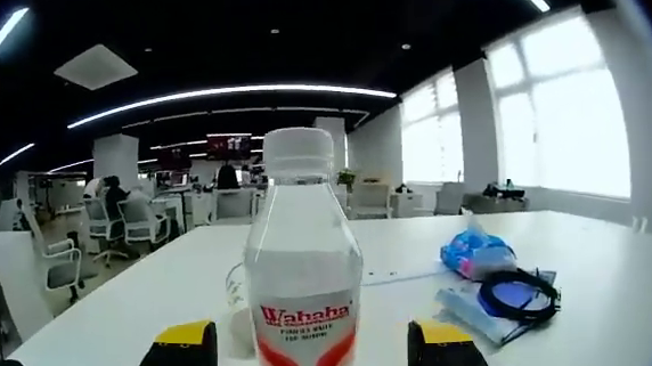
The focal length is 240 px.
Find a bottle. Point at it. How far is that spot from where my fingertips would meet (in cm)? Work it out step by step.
Where the fingertips would meet: pixel (313, 304), depth ≈ 12.4 cm
Bottle: pixel (302, 277), depth ≈ 9.1 cm
Forward = object depth - fingertip depth = 9.1 - 12.4 = -3.3 cm
Right of the fingertips ≈ -0.4 cm
Down from the fingertips ≈ -2.5 cm
Total distance = √(forward² + right² + down²) = √((-3.3)² + (-0.4)² + (-2.5)²) = 4.2 cm
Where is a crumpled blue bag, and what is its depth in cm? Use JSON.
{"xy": [474, 255], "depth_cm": 29.9}
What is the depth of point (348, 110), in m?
5.465
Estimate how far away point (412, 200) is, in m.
3.473
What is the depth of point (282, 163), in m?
0.098
